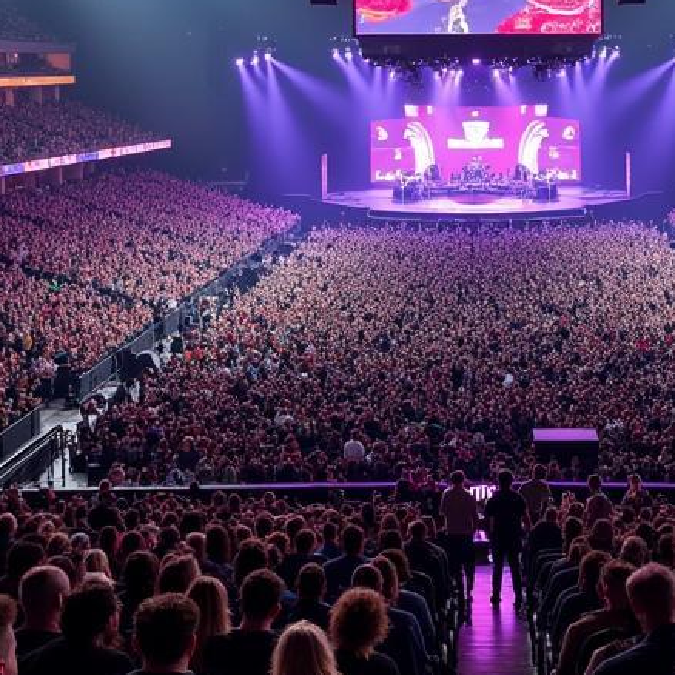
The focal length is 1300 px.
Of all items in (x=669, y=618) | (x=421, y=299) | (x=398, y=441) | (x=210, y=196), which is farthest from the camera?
(x=210, y=196)

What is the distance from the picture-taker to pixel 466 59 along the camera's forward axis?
1414 inches

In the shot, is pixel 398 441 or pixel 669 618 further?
pixel 398 441

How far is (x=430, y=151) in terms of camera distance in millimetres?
53043

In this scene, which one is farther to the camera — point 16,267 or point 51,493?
point 16,267

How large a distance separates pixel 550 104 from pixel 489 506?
40780 millimetres

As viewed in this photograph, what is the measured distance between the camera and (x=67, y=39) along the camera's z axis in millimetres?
49426

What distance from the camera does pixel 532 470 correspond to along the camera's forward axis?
16.2 metres

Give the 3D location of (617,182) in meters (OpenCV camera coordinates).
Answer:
(11.64, -6.40, 53.27)

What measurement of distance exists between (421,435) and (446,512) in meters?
5.32

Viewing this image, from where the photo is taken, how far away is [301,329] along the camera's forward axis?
2713cm

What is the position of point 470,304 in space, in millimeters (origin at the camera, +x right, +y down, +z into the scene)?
(2920, -723, 28551)

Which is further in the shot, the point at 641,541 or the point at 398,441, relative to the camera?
the point at 398,441

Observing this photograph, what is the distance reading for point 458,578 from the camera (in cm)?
1290

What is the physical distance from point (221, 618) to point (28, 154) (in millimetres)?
35283

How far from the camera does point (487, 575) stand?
54.6ft

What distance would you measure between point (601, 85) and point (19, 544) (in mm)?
48077

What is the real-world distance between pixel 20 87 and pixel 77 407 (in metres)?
24.8

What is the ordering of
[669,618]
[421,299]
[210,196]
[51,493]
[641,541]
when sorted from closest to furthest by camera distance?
[669,618], [641,541], [51,493], [421,299], [210,196]

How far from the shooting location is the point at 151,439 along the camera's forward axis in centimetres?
2017

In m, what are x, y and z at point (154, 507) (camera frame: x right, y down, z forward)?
(-1.83, 1.71, 13.95)

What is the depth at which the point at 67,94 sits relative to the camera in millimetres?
49897

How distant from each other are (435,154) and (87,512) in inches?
1626
